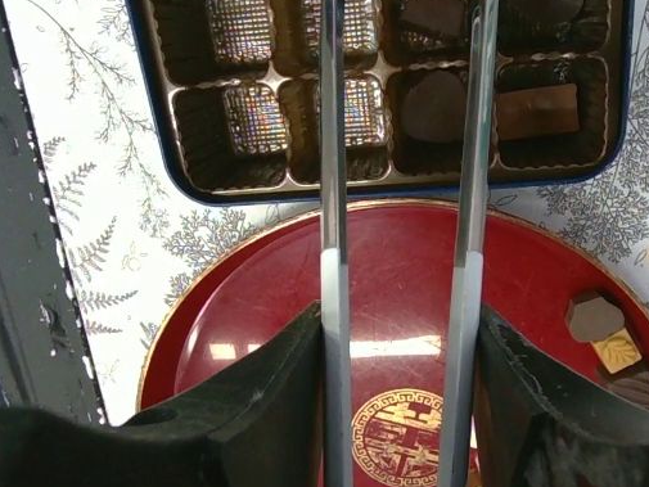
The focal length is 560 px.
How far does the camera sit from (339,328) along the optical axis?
12.1 centimetres

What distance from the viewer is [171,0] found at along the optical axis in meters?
0.227

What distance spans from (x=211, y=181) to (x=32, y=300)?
0.528ft

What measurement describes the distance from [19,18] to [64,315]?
0.158 metres

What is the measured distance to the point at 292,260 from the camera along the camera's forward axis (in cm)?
29.9

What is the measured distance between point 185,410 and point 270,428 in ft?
0.039

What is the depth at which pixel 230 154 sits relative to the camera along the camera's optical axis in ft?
0.869

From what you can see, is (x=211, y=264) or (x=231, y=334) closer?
(x=211, y=264)

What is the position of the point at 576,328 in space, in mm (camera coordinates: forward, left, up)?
(264, -126, -43)

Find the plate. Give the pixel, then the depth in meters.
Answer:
[240,303], 0.312 meters

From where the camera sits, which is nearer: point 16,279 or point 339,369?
point 339,369

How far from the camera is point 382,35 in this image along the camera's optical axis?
9.62 inches

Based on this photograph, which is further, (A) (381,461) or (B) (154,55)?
(A) (381,461)

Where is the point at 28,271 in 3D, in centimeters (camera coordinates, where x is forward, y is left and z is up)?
(33.5, 16.3, -1.6)

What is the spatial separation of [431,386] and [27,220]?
0.781 ft

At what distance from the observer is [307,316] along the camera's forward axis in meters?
0.129

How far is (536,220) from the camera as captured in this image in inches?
10.64

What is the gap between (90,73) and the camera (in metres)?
0.292
